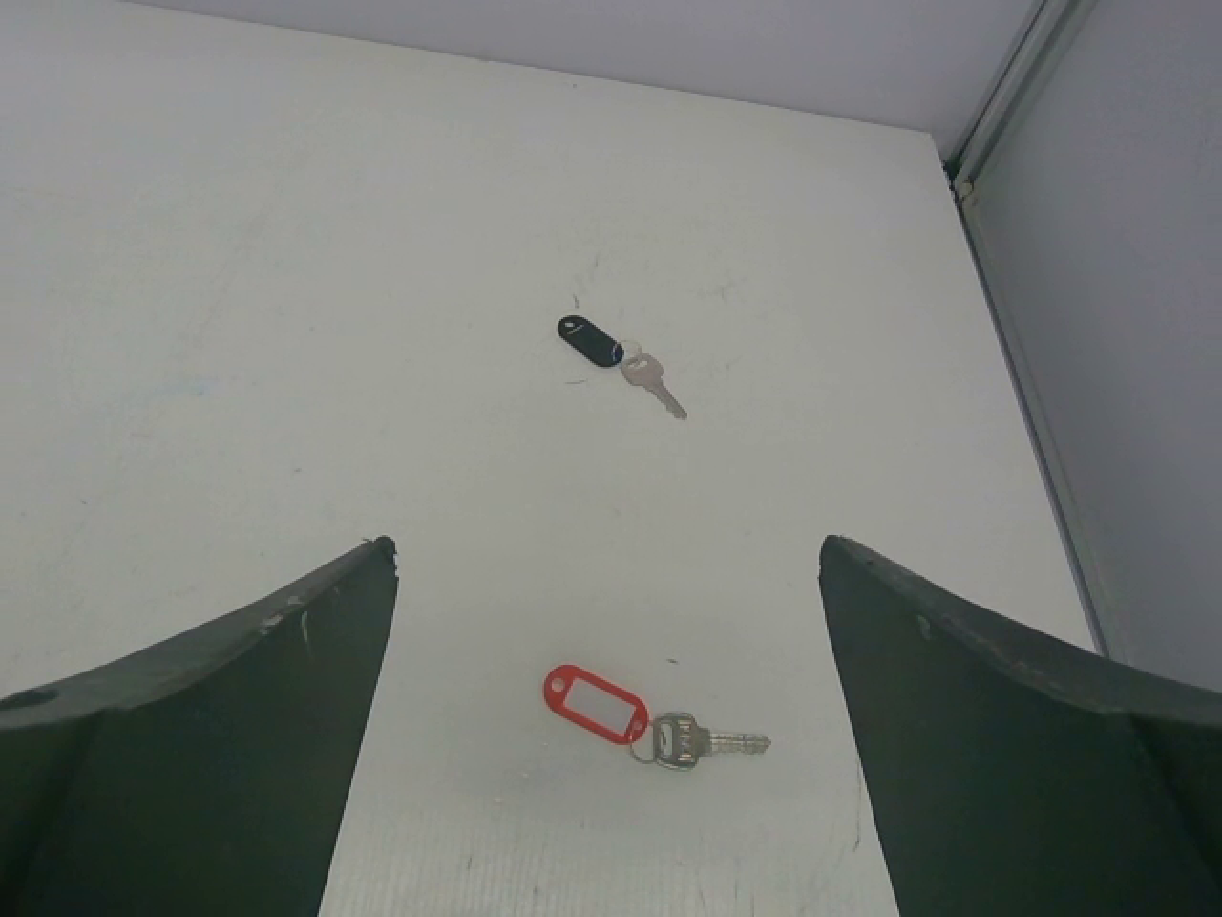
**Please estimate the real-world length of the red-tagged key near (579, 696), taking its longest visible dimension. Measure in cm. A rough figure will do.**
About 5 cm.

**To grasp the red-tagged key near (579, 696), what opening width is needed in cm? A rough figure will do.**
About 2 cm.

